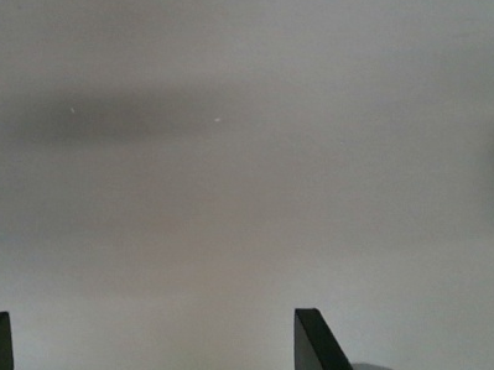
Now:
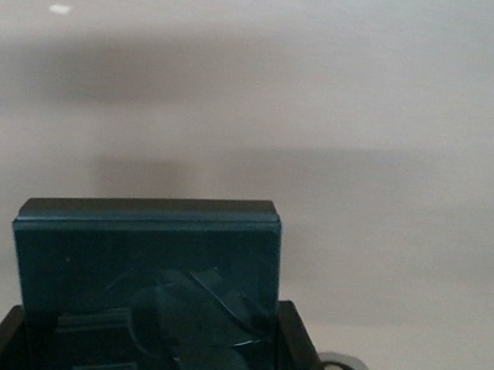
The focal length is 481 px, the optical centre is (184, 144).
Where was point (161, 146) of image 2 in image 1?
[157, 61]
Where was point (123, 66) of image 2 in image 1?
[131, 13]
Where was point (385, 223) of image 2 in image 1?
[292, 100]
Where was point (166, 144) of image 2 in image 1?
[160, 60]
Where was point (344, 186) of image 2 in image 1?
[267, 79]
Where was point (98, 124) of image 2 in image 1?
[117, 50]
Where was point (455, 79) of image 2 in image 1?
[328, 13]
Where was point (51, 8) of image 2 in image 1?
out of view
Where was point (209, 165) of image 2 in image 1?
[187, 71]
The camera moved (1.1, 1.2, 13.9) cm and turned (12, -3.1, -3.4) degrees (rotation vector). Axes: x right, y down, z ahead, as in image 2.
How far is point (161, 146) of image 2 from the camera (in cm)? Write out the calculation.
Same point in image 1: (157, 61)
Lens distortion: small
Without the rotation = (157, 61) rotated by (-12, 3.1, 3.4) degrees = (185, 162)
Disparity in x = 185 − 161 = 24 px
Pixels from centre = 185 − 184 = 1 px
Depth = (focal length × move right − pixels from centre × move ahead) ÷ disparity = (481 × 1.1 − 1 × 13.9) ÷ 24 = (529.1 − 13.9) ÷ 24 = 515.2 ÷ 24 = 21.5 cm
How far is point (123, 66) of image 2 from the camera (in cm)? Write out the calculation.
Same point in image 1: (131, 13)
Lens distortion: small
Without the rotation = (131, 13) rotated by (-12, 3.1, 3.4) degrees = (163, 115)
Disparity in y = 115 − 66 = 49 px
Pixels from centre = 115 − 144 = -29 px
Depth = (focal length × move down − pixels from centre × move ahead) ÷ disparity = (481 × 1.2 − (-29) × 13.9) ÷ 49 = (577.2 − (-403.1)) ÷ 49 = 980.3 ÷ 49 = 20.0 cm
